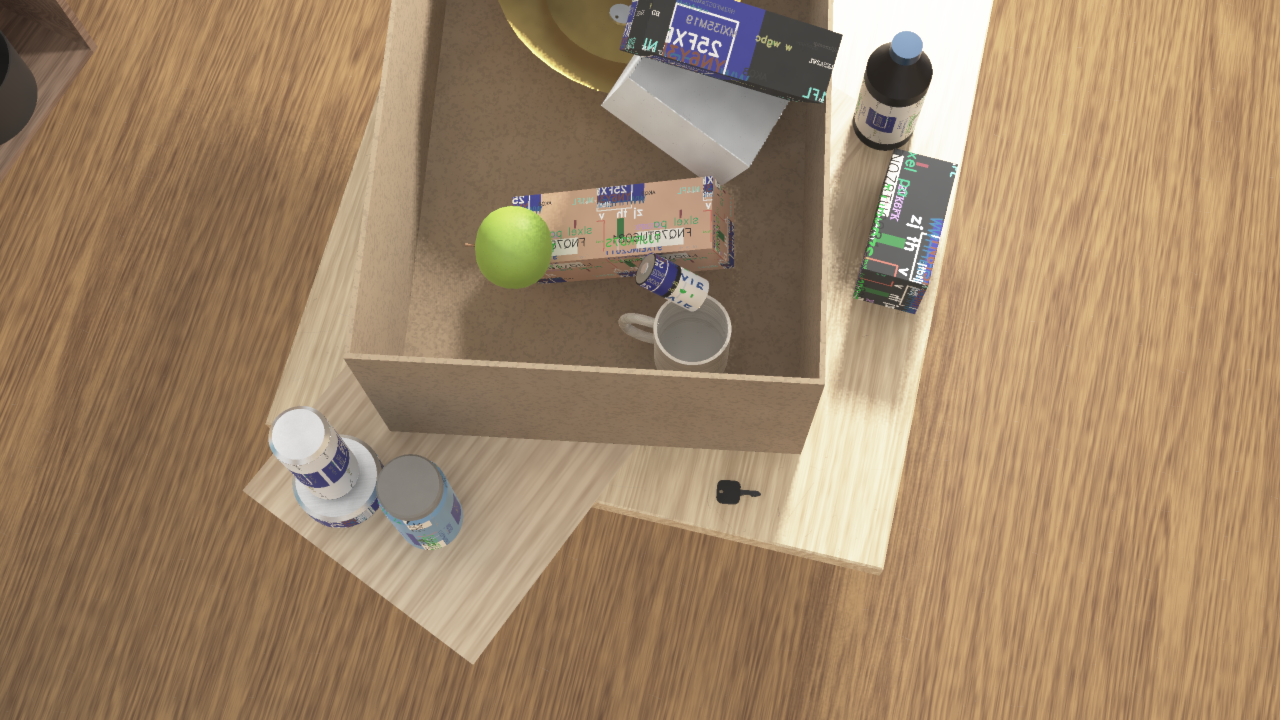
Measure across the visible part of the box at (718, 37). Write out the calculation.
Real size ≈ 18.3 cm
Edges: (630, 11), (832, 71)
Size in pixels = √((832 − 630)² + (71 − 11)²) = 211 px
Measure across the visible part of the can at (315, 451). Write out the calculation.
Real size ≈ 5.2 cm
Edges: (293, 474), (335, 431)
Size in pixels = √((335 − 293)² + (474 − 431)²) = 60 px
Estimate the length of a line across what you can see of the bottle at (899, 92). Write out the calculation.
Real size ≈ 6.2 cm
Edges: (863, 80), (924, 100)
Size in pixels = √((924 − 863)² + (100 − 80)²) = 64 px
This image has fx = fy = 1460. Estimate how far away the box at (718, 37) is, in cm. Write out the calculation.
Depth = focal length × real size / size in pixels = 1460 × 18.3 / 211 = 126.6 cm
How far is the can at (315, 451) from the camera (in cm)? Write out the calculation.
Depth = focal length × real size / size in pixels = 1460 × 5.2 / 60 = 126.5 cm
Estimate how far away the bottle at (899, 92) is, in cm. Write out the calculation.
Depth = focal length × real size / size in pixels = 1460 × 6.2 / 64 = 141.4 cm
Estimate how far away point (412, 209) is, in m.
1.447
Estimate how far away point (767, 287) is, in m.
1.460
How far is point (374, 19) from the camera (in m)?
2.546
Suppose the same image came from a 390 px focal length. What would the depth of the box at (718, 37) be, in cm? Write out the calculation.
Depth = focal length × real size / size in pixels = 390 × 18.3 / 211 = 33.8 cm
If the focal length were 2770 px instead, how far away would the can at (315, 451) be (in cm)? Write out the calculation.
Depth = focal length × real size / size in pixels = 2770 × 5.2 / 60 = 240.1 cm
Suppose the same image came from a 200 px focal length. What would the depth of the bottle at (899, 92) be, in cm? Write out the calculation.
Depth = focal length × real size / size in pixels = 200 × 6.2 / 64 = 19.4 cm
